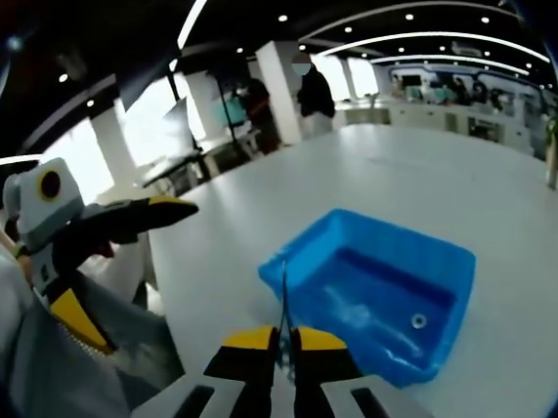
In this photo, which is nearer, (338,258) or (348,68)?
(338,258)

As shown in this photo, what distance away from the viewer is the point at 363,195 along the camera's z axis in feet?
1.180

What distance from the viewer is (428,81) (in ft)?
10.201

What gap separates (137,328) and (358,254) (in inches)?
10.97

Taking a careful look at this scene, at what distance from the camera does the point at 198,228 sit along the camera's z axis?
1.381 feet

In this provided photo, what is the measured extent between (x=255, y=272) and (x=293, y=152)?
24.07 inches

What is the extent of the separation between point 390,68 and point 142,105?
610.1 centimetres

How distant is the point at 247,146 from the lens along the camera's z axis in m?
2.364

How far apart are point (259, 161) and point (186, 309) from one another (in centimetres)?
64.9

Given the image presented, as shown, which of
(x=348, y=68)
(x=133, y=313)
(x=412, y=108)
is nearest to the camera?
(x=133, y=313)

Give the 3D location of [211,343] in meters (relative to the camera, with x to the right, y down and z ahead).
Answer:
(-0.072, 0.138, 0.175)

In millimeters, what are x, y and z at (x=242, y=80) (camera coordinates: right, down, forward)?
(-343, -1220, 1674)

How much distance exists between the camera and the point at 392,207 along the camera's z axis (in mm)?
303

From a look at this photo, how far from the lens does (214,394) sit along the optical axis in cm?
4.0

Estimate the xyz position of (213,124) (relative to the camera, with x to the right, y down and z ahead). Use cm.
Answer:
(-131.2, -171.5, 379.9)

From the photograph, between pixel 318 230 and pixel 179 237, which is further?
pixel 179 237

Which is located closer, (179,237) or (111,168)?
(179,237)

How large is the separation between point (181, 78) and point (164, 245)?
13.909 feet

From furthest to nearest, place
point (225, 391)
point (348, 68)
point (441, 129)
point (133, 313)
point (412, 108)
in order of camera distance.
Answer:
point (348, 68), point (412, 108), point (441, 129), point (133, 313), point (225, 391)

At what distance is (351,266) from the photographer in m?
0.219

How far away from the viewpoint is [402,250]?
0.179m

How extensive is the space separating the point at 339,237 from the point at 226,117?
75.92 inches

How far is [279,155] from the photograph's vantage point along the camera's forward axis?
79.2cm
